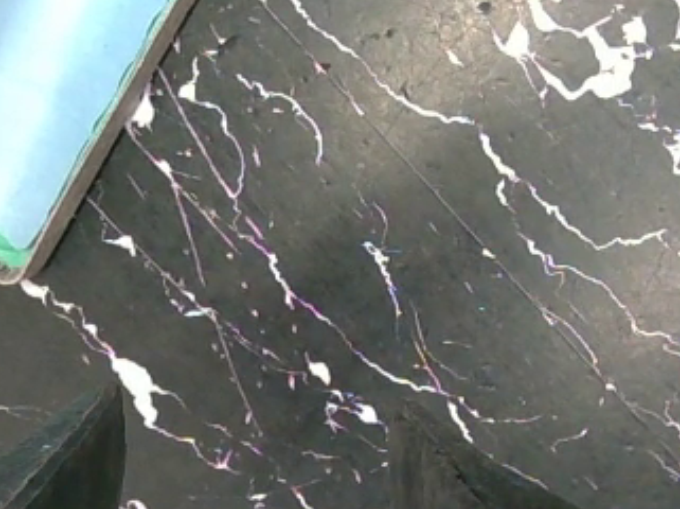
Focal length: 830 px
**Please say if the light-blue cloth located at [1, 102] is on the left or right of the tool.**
left

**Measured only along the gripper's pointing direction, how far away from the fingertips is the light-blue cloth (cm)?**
approximately 15cm

